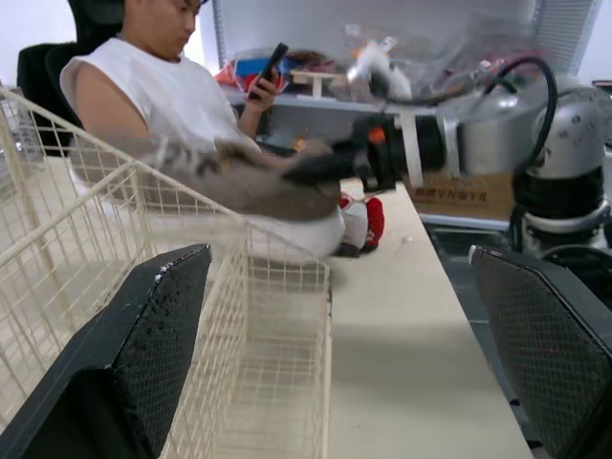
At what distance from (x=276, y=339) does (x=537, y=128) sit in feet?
0.92

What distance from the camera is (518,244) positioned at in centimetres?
35.6

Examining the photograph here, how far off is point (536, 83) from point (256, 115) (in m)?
0.84

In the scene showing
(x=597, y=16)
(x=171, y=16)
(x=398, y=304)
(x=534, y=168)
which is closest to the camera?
(x=534, y=168)

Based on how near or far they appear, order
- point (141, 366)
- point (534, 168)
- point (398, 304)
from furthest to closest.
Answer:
point (398, 304), point (534, 168), point (141, 366)

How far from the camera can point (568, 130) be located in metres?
0.27

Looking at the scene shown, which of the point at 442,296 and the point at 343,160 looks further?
the point at 442,296

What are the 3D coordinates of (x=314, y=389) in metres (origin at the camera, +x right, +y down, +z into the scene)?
(0.006, 0.134, 0.315)

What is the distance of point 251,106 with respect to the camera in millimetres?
1022

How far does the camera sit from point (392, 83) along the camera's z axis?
0.939 ft

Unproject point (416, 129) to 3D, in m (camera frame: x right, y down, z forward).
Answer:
(0.084, -0.078, 0.291)

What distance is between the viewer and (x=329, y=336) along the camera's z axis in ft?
0.72

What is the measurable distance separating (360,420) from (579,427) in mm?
259

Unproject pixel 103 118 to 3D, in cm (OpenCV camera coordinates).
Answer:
(-45.6, -25.0, 83.7)

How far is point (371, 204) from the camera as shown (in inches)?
19.79

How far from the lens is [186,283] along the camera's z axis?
84mm

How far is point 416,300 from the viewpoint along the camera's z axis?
0.42m

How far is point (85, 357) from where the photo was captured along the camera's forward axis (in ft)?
0.19

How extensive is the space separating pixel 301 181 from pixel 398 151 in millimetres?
80

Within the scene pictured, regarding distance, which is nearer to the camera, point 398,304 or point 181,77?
point 398,304

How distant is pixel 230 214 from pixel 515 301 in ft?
0.68

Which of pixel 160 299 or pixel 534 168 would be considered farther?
pixel 534 168
